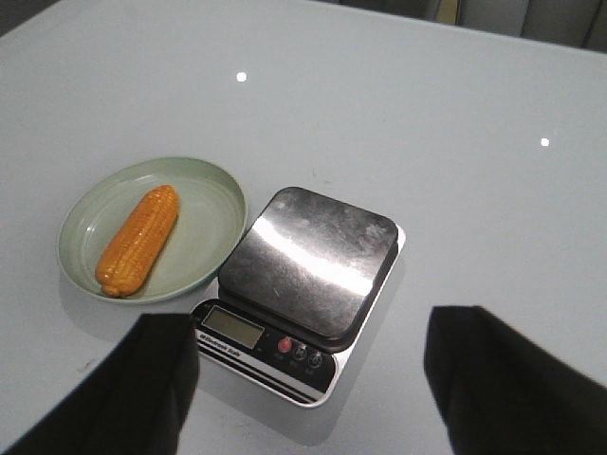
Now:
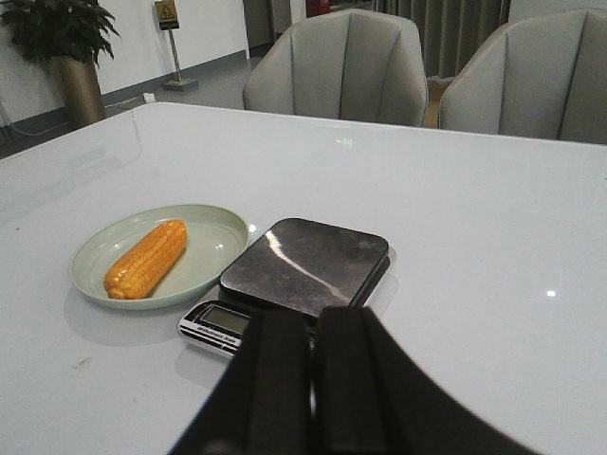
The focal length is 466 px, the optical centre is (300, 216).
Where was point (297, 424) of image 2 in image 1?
on the gripper
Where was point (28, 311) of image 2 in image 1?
[21, 296]
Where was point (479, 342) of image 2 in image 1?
hidden
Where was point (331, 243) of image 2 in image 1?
[335, 226]
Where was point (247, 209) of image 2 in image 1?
[240, 153]
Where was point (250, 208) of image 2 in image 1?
[244, 151]
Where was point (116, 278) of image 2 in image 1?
[106, 274]
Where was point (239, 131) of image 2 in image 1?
[223, 22]
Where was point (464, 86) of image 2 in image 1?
out of view
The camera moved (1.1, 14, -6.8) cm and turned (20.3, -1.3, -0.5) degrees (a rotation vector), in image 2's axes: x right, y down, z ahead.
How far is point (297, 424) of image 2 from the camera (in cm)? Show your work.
Same point in image 1: it moves with the camera, so can't triangulate
Estimated depth ~ 7.3 cm
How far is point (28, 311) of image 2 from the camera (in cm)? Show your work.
Same point in image 1: (21, 296)
Lens distortion: small
Without the rotation = (21, 296) rotated by (-20.3, 1.3, 0.5) degrees = (-3, 480)
Shift in y = 480 - 311 = 169 px
Pixels from centre = 480 - 216 = 264 px
Depth = (focal length * move down - pixels from centre * move ahead) / shift = (466 * 14 - 264 * (-6.8)) / 169 = (6524 - (-1795.2)) / 169 = 8319.2 / 169 = 49.2 cm
